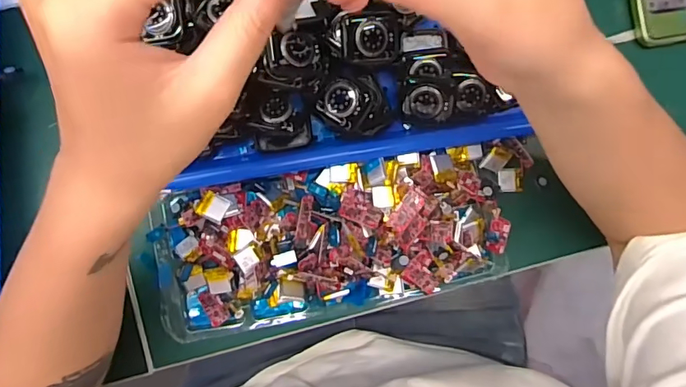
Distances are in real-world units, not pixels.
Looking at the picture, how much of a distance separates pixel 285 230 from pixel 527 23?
21.5 centimetres

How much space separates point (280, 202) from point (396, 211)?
0.087 meters

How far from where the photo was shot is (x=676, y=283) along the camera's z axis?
288 mm

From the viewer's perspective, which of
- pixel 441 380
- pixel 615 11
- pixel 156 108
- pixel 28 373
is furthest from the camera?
pixel 615 11

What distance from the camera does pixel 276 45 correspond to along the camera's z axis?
12.92 inches

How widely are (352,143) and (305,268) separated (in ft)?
0.328

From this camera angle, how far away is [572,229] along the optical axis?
0.384 m

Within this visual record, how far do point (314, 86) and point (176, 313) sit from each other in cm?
19.8

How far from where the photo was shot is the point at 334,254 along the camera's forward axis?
351mm

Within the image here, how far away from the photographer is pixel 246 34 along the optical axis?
0.170 m

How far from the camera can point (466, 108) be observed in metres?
0.364

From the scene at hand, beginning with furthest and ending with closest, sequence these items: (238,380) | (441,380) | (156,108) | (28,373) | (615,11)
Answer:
(238,380), (615,11), (441,380), (28,373), (156,108)

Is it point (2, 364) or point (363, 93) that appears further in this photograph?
point (363, 93)

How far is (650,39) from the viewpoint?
1.288ft

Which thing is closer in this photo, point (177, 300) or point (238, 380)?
point (177, 300)

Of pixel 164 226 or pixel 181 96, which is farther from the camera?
pixel 164 226

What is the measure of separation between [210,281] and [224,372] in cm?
22.9

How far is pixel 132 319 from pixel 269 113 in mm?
193

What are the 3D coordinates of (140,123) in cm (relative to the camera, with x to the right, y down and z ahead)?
(-7.2, -2.5, 17.2)

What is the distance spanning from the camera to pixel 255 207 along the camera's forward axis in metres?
0.352

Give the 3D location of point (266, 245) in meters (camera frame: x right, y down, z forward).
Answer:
(-0.054, 0.037, 0.342)

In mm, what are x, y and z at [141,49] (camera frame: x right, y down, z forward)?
(-66, -47, 158)

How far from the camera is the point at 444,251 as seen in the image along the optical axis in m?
0.344
